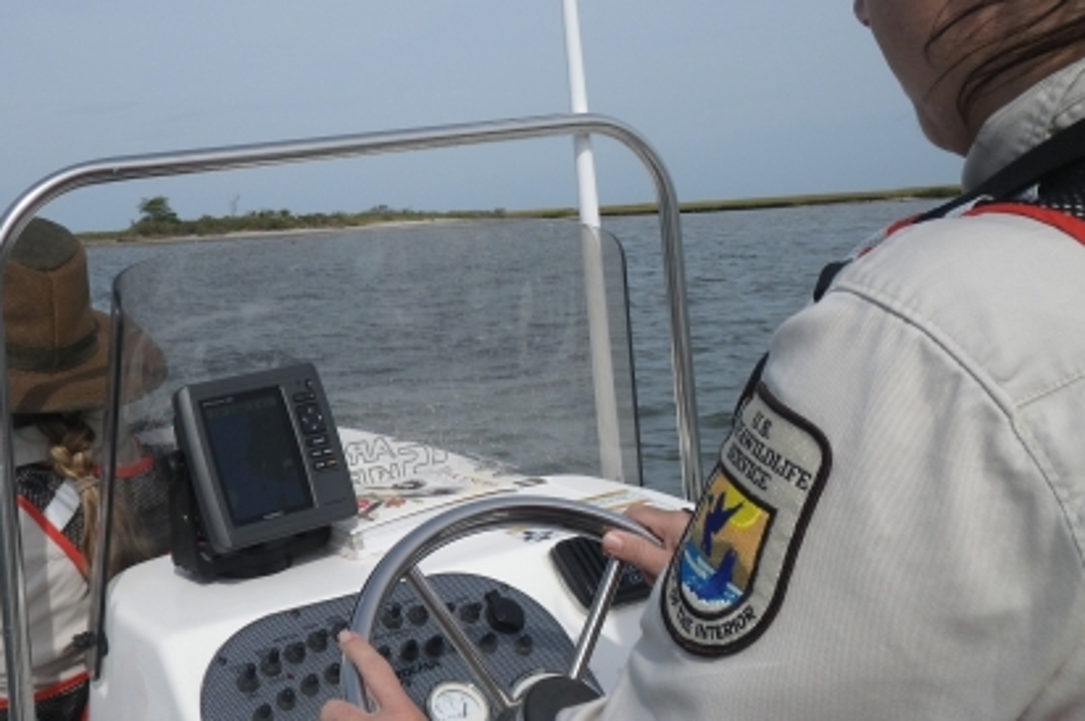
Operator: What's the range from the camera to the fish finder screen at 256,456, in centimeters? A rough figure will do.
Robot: 193
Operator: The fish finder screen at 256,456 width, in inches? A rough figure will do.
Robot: 3
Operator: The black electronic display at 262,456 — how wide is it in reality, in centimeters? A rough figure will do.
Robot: 16
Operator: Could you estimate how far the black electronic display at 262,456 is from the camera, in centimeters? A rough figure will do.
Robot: 193
